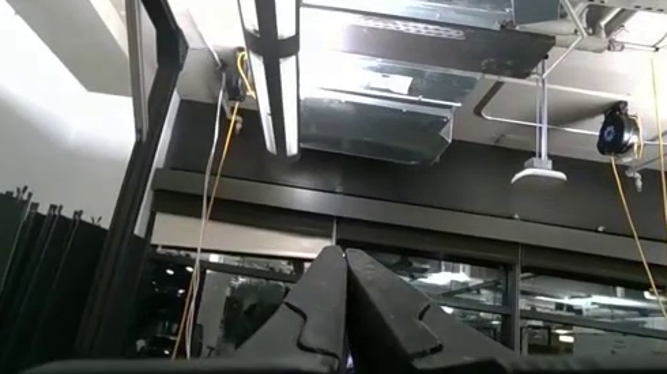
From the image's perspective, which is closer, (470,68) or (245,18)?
(245,18)

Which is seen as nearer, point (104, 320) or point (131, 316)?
point (104, 320)

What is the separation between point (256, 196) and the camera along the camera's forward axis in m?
3.676

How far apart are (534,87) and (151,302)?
345.2 centimetres

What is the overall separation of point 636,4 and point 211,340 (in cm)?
357.3

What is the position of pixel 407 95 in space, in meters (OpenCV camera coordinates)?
(0.465, -0.577, 2.826)

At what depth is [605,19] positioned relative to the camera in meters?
2.227

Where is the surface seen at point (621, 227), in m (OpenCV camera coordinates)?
(2.475, 0.353, 3.923)

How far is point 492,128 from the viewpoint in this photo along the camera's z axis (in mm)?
3856

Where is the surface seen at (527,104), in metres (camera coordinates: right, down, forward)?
(1.515, -0.651, 3.544)

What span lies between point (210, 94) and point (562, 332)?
3.675 m

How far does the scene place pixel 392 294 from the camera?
0.259 ft

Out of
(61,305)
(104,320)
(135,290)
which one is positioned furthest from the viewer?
(135,290)

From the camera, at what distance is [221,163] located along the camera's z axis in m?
3.720

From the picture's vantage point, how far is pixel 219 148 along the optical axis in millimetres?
3735

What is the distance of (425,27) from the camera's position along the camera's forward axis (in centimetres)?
217.0

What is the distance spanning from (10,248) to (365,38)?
7.345 feet

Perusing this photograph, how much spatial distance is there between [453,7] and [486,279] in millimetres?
2685

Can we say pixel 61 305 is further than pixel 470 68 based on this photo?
Yes

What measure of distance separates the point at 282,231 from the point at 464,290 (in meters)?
1.689

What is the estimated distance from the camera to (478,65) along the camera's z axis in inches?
94.41

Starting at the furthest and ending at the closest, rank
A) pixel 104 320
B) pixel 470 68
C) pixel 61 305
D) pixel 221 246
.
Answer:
pixel 221 246 > pixel 61 305 > pixel 470 68 > pixel 104 320

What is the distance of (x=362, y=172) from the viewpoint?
3856 millimetres
